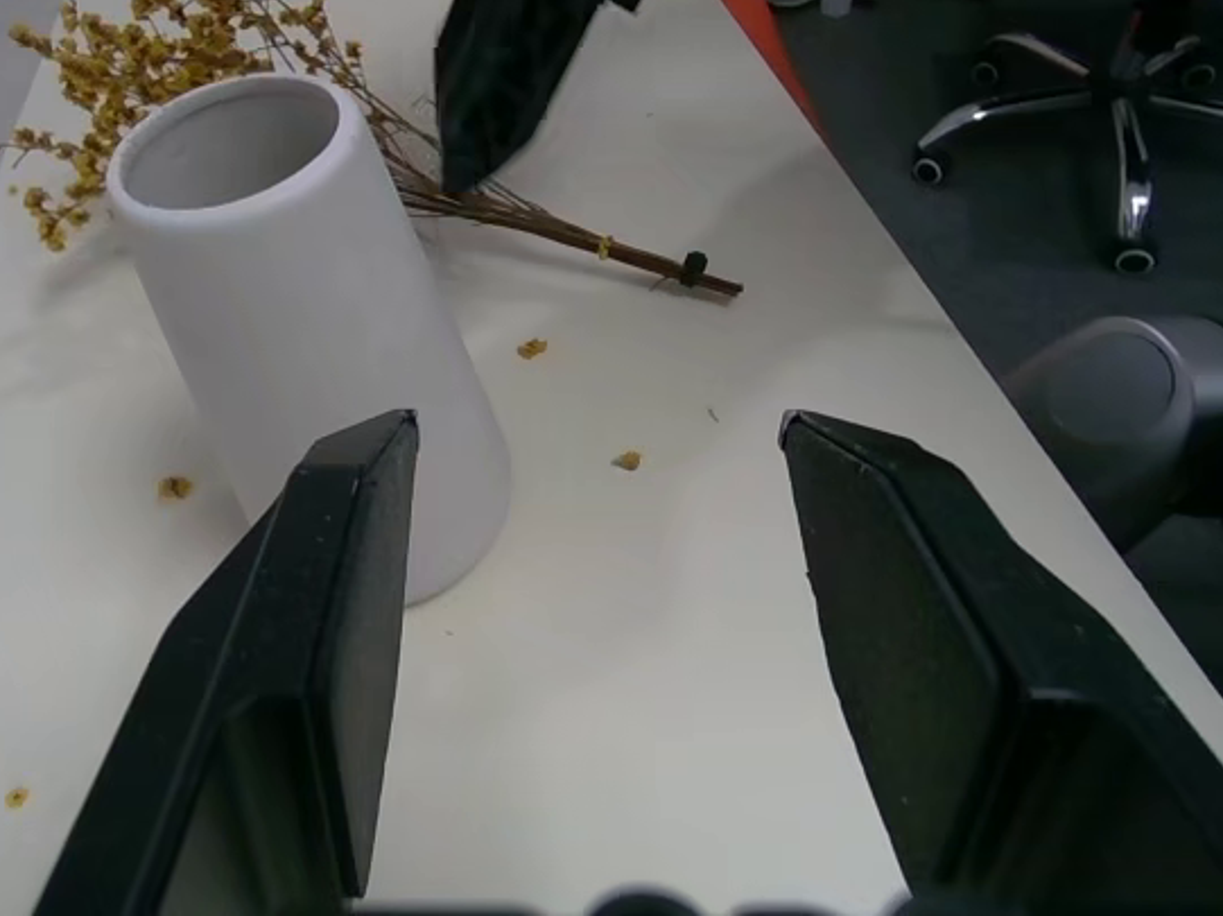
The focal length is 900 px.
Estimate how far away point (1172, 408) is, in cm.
37.6
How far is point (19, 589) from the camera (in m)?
0.27
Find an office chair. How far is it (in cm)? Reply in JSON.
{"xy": [1131, 170], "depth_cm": 127.1}
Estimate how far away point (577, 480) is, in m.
0.27
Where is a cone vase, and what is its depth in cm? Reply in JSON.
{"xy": [297, 283], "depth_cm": 17.6}
